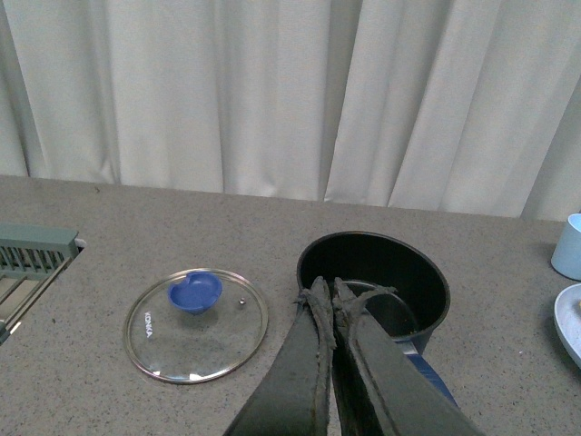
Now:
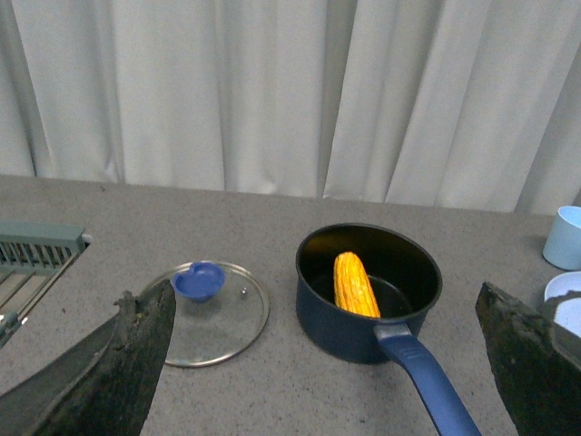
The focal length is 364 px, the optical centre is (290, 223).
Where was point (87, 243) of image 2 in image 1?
[80, 248]
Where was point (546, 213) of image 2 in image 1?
[553, 219]
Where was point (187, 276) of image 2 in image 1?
[183, 286]
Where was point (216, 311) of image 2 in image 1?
[213, 322]
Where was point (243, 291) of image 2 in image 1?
[241, 301]
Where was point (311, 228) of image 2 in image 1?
[312, 233]
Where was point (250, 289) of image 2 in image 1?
[248, 299]
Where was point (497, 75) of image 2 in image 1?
[506, 78]
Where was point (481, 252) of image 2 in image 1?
[487, 260]
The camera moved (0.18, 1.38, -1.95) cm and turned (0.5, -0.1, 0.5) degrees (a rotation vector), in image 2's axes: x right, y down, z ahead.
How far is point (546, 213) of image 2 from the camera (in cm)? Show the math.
Match in image 1: (553, 219)
Lens distortion: small
With the camera's turn undone = (553, 219) rotated by (-0.5, 0.1, -0.5) degrees = (554, 220)
Parallax in x = 554 - 546 = 8 px, too small to triangulate
Depth ≈ 73.7 cm
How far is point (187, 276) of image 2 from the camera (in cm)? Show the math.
Match in image 1: (183, 286)
Lens distortion: small
With the camera's turn undone = (183, 286) rotated by (-0.5, 0.1, -0.5) degrees = (184, 290)
Parallax in y = 290 - 276 = 14 px
Pixels from centre = 290 - 223 = 67 px
Depth = (focal length × move down - pixels from centre × move ahead) / parallax = (364 × 1.38 - 67 × (-1.95)) / 14 = (502.32 - (-130.65)) / 14 = 632.97 / 14 = 45.2 cm
